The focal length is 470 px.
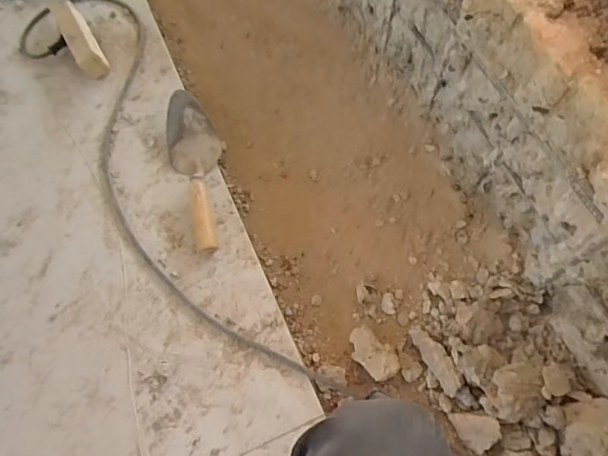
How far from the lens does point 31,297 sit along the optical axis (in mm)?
728

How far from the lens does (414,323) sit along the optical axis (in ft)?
2.29

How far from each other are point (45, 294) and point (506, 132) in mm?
724

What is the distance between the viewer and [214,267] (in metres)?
0.73

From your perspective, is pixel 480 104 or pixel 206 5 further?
pixel 206 5

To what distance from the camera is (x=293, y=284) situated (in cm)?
74.2

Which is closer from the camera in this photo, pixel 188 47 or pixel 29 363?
pixel 29 363

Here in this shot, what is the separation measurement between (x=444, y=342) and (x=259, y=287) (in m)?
0.28

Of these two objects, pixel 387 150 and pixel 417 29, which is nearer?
pixel 417 29

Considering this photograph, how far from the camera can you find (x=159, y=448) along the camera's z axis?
0.63m

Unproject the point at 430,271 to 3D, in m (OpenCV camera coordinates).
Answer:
(0.198, 0.068, 0.734)

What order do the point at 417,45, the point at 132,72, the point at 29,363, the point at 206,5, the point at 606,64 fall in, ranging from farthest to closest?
the point at 206,5 > the point at 132,72 > the point at 417,45 > the point at 29,363 > the point at 606,64

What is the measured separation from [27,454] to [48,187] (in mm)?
419

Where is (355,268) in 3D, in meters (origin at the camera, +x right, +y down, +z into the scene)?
(0.083, 0.064, 0.746)

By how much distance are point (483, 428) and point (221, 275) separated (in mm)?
425

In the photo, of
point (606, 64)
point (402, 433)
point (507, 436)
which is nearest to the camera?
point (402, 433)

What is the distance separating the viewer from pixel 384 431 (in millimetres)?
368

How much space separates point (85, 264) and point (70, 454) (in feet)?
0.90

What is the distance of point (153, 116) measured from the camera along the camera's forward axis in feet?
2.81

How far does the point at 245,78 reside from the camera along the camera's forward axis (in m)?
0.91

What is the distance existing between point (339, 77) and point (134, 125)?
0.40 meters

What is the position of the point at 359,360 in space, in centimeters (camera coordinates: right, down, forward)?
(8.0, 19.0, 67.2)

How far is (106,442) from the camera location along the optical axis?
65.0 centimetres
